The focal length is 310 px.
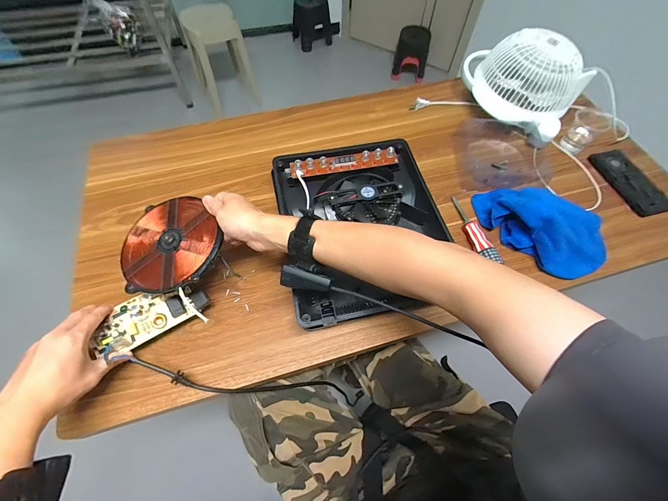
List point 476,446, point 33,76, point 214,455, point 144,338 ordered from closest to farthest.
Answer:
point 144,338, point 476,446, point 214,455, point 33,76

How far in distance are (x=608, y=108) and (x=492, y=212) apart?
453 mm

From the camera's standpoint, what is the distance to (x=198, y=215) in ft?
1.54

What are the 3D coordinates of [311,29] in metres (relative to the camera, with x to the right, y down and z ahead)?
(-0.167, -1.657, 2.292)

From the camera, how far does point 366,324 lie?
490 millimetres

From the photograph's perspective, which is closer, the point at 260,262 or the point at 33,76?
the point at 260,262

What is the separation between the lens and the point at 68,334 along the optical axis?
1.225 ft

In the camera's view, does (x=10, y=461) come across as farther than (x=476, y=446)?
No

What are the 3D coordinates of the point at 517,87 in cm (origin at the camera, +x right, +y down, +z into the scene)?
(40.9, -36.3, 68.3)

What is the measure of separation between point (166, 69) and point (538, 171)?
2.05 meters

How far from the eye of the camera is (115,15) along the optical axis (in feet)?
5.37

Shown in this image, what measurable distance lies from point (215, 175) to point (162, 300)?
0.972 ft

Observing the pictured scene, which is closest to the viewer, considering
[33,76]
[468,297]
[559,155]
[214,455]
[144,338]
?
[468,297]

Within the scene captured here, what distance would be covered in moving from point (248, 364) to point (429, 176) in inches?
20.13

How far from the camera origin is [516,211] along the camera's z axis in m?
0.53

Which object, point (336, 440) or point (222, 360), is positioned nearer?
point (222, 360)

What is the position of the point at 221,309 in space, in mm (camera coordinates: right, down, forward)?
(-185, 97, 504)

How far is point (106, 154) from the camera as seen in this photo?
662 mm

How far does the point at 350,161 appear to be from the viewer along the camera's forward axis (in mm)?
600

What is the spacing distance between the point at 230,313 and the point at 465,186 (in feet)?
1.76

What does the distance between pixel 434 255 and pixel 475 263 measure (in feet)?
0.12

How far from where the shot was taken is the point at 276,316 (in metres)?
0.50

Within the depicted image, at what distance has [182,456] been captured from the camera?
99.1cm
